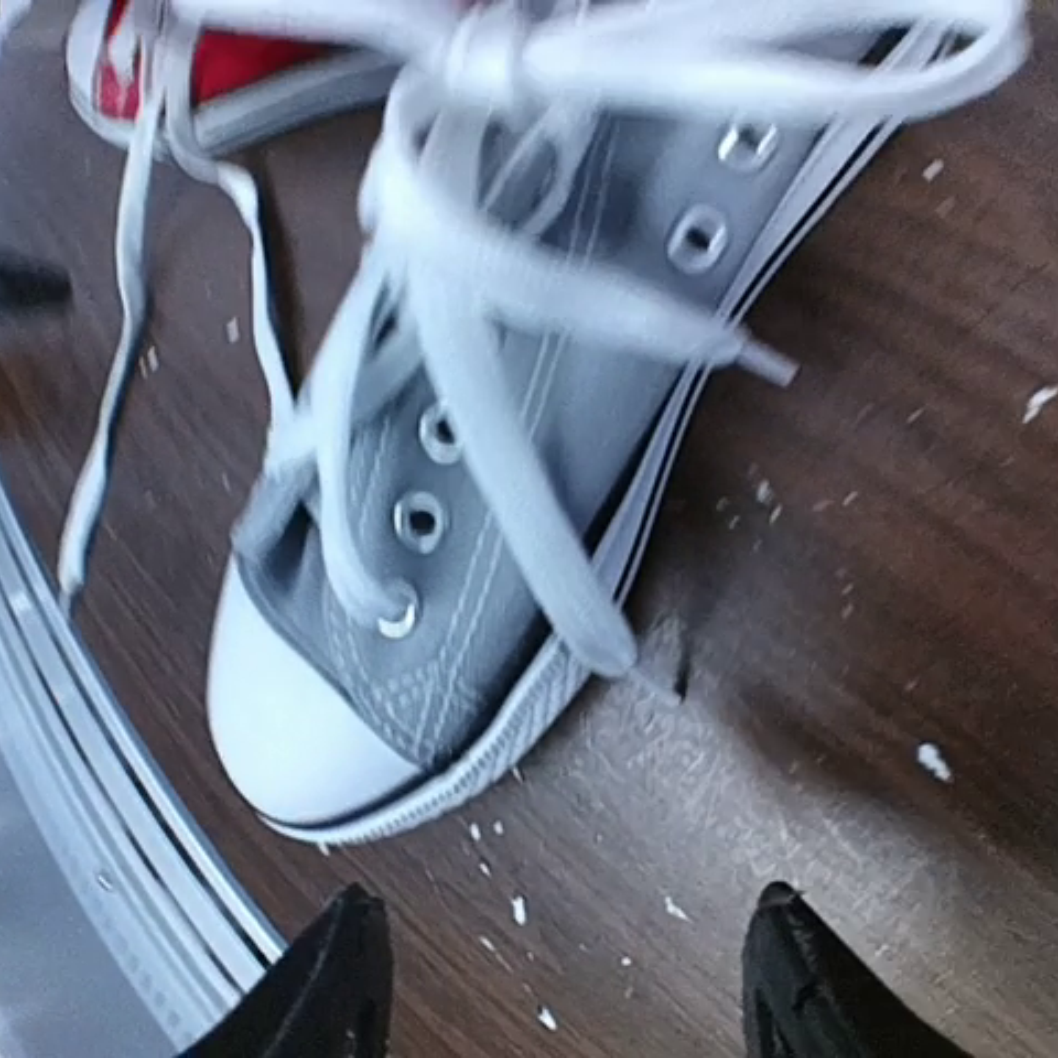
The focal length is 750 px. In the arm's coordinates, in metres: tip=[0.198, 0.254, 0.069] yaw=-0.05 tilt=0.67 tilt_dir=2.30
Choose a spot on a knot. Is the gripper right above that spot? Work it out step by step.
Knot: pixel (479, 65)
Going straight down, the gripper lands at: (706, 799)
Gap right in the image ≈ 0.002 m
Gap up in the image ≈ 0.110 m
Image right, in the arm's axes = (cos(yaw), sin(yaw)) = (cos(-0.05), sin(-0.05)) = (0.999, -0.050)
Image up, in the arm's axes = (-sin(yaw), cos(yaw)) = (0.050, 0.999)
Move = gap right · image right + gap up · image up = 0.002 · (0.999, -0.050) + 0.110 · (0.050, 0.999) = (0.007, 0.110) m
Target = tip + move = (0.198, 0.254) + (0.007, 0.110) = (0.205, 0.364) m
Distance to move = √(0.007² + 0.110²) = 0.110 m
Lined up (within 0.02 m)? 0.110 ≥ 0.02, so no
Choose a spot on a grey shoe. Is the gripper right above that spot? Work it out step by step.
Grey shoe: pixel (576, 219)
Going straight down, the gripper lands at: (706, 799)
Gap right in the image ≈ 0.002 m
Gap up in the image ≈ 0.098 m
Image right, in the arm's axes = (cos(yaw), sin(yaw)) = (cos(-0.05), sin(-0.05)) = (0.999, -0.050)
Image up, in the arm's axes = (-sin(yaw), cos(yaw)) = (0.050, 0.999)
Move = gap right · image right + gap up · image up = 0.002 · (0.999, -0.050) + 0.098 · (0.050, 0.999) = (0.007, 0.098) m
Target = tip + move = (0.198, 0.254) + (0.007, 0.098) = (0.205, 0.352) m
Distance to move = √(0.007² + 0.098²) = 0.098 m
Lined up (within 0.02 m)? 0.098 ≥ 0.02, so no
